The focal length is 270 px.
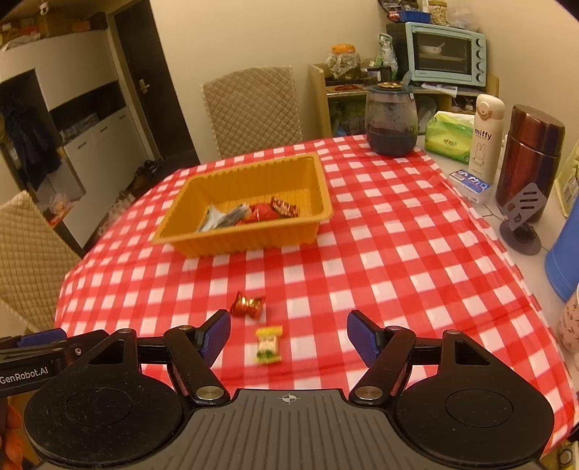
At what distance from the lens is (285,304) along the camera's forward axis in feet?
1.11

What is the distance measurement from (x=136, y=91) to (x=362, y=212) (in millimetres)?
3333

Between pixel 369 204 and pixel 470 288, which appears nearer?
pixel 470 288

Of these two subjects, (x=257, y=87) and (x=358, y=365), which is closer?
(x=358, y=365)

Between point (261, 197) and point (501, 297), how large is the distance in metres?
0.45

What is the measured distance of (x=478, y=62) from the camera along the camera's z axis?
82.0cm

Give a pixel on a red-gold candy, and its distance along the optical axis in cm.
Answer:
(248,306), 32.7 cm

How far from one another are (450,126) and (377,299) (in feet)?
1.60

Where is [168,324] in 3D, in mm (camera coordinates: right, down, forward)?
(-170, 104, 344)

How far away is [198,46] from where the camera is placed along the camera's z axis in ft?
3.48

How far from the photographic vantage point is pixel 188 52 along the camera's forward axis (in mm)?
1077

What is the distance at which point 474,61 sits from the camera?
0.82m

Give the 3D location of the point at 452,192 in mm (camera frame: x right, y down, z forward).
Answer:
(302, -106, 426)

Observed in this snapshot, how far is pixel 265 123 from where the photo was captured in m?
1.18

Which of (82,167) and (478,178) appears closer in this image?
(478,178)

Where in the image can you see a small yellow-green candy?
[269, 344]

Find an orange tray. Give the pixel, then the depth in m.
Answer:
[188, 237], 0.368 m

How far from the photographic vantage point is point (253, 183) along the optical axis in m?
0.52

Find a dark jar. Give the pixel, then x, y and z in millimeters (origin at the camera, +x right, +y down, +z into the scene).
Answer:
(391, 121), at (222, -279, 510)

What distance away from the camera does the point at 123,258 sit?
0.47 m

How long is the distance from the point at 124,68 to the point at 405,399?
355.0cm
